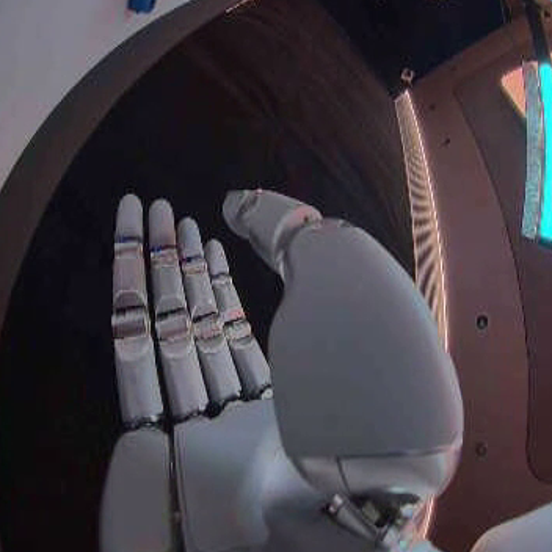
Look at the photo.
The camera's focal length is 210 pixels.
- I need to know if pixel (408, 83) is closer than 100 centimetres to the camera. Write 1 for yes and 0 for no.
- 0
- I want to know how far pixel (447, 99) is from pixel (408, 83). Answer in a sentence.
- The 3D distance between pixel (447, 99) and pixel (408, 83) comes to 75 centimetres.
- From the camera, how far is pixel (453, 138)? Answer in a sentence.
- Pixel (453, 138) appears at a camera distance of 162 centimetres.
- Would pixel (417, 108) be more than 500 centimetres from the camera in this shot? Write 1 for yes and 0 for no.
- 0
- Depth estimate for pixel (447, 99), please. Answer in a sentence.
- The z-distance from the camera to pixel (447, 99) is 170 centimetres.
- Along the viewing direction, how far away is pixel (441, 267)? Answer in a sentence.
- The z-distance from the camera to pixel (441, 267) is 161 centimetres.
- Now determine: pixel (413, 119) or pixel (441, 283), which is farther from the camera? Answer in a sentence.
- Between pixel (413, 119) and pixel (441, 283), the object deeper in the scene is pixel (413, 119).
